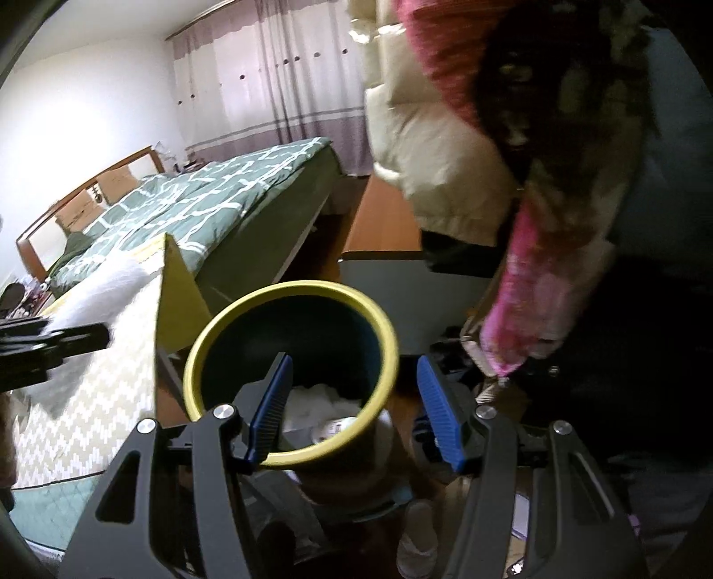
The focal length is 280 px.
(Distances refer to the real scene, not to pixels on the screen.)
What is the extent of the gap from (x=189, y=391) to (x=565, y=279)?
1.114 ft

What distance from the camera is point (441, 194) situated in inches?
8.19

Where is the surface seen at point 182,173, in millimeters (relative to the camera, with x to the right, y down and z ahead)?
(-2034, -1408, 2570)

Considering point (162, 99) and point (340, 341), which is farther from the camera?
point (162, 99)

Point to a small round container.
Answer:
(334,427)

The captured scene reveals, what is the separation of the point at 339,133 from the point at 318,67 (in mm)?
801

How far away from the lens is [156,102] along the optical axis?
2010mm

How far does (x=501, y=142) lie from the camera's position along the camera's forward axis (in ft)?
0.426

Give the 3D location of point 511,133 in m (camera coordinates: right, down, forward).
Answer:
(0.092, -0.092, 0.121)

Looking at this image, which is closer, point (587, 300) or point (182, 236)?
point (587, 300)

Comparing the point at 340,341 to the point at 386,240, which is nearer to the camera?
the point at 340,341

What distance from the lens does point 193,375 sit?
255mm

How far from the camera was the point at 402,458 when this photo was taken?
465 millimetres

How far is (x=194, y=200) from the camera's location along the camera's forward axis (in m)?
1.242

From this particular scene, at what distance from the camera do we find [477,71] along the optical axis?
0.319 ft

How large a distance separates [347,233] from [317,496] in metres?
1.740

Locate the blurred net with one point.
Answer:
(103, 294)

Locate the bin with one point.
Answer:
(289, 289)

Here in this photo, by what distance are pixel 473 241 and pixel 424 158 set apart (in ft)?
0.300

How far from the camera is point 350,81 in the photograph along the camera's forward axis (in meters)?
2.151
